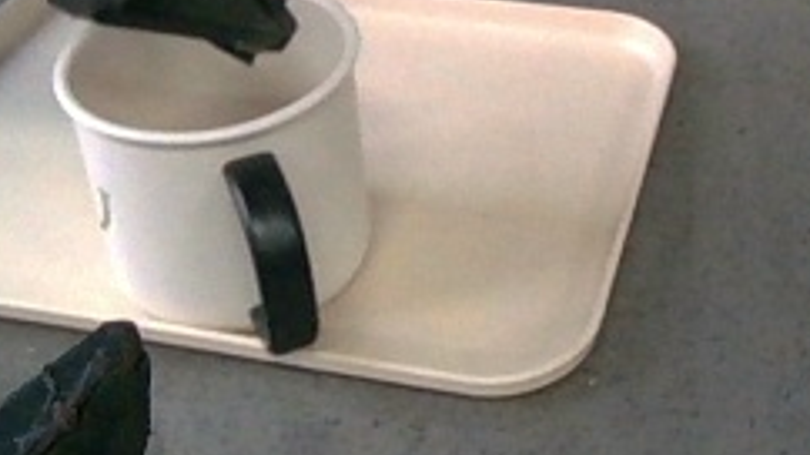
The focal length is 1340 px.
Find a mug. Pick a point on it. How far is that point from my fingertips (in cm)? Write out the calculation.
Where the fingertips would meet: pixel (698, 369), depth ≈ 10.0 cm
Mug: pixel (225, 162), depth ≈ 39.5 cm
Ahead = object depth − fingertip depth = 39.5 − 10.0 = 29.5 cm
Right of the fingertips ≈ -11.7 cm
Down from the fingertips ≈ 0.5 cm
Straight-line distance = √(ahead² + right² + down²) = √(29.5² + (-11.7)² + 0.5²) = 31.7 cm
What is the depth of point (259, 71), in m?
0.461
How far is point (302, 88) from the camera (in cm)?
45.3
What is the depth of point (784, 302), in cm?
44.7
